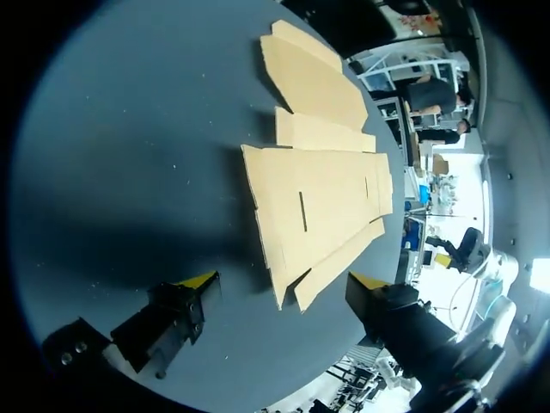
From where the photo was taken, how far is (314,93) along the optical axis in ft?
0.69

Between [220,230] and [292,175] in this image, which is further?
[292,175]

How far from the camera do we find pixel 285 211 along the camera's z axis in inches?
7.01

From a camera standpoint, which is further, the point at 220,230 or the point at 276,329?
the point at 276,329

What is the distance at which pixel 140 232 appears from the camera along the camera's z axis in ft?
0.30

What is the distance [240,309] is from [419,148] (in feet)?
5.39

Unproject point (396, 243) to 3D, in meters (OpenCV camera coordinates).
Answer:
(0.419, 0.115, 0.568)

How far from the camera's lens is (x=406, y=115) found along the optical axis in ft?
3.63

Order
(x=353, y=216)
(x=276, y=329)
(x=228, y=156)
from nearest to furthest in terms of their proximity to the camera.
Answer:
(x=228, y=156) → (x=276, y=329) → (x=353, y=216)

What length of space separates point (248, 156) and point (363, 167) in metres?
0.26

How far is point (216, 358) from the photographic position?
0.12 meters

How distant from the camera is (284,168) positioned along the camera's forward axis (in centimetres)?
17.6

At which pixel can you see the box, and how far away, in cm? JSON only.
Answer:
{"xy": [314, 202], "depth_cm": 21.0}

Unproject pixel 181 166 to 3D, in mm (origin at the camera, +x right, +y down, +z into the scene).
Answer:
(-72, -33, 111)

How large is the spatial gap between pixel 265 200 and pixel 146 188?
93 millimetres

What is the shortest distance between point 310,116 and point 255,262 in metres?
0.18

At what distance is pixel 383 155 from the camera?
0.34 m

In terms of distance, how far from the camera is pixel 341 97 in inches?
10.46
